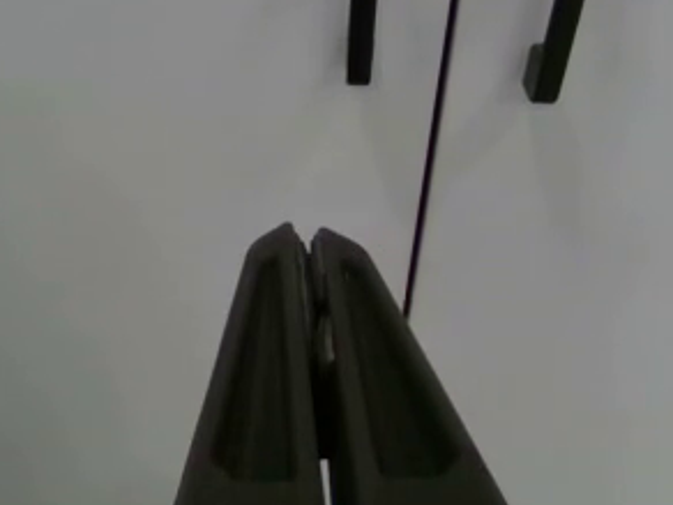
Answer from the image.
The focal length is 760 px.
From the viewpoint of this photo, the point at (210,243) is 0.396 m away.
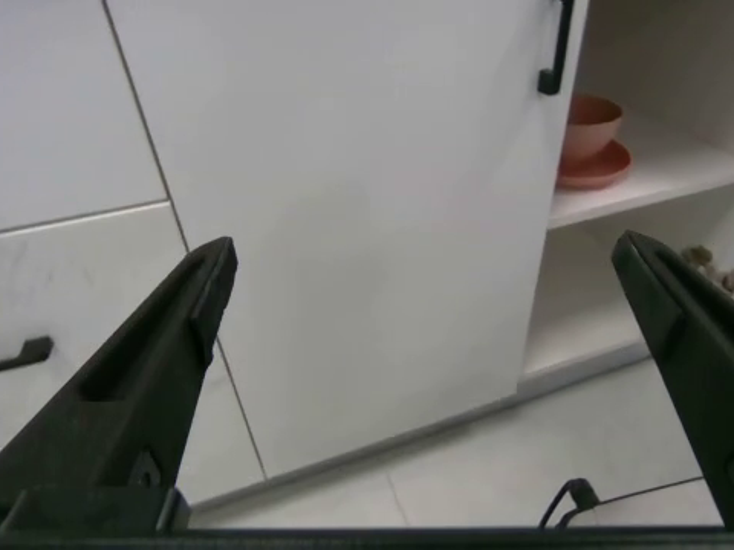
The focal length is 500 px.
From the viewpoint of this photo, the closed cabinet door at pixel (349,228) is 0.477 m away.
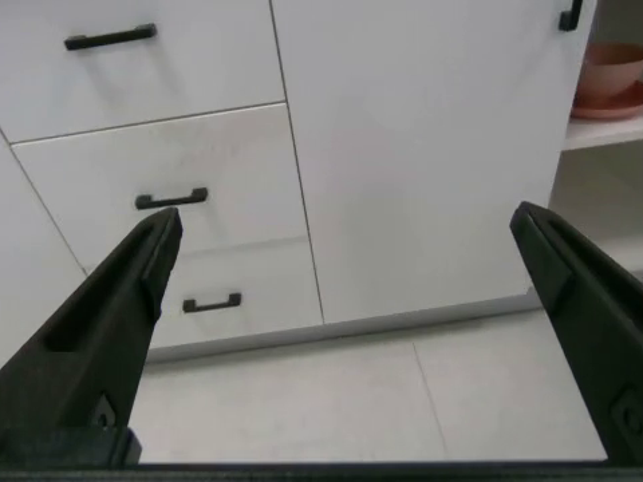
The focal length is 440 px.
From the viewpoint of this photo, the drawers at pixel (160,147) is 0.587 m away.
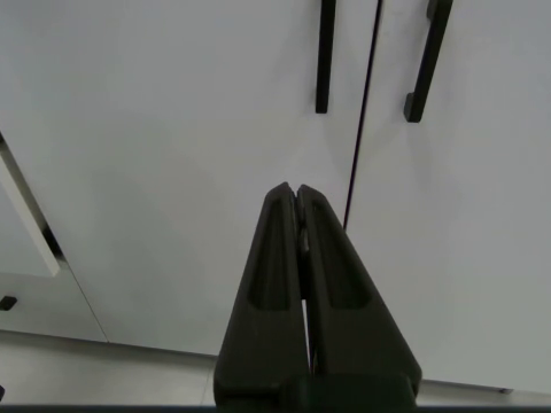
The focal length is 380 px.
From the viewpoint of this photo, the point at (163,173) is 0.398 m away.
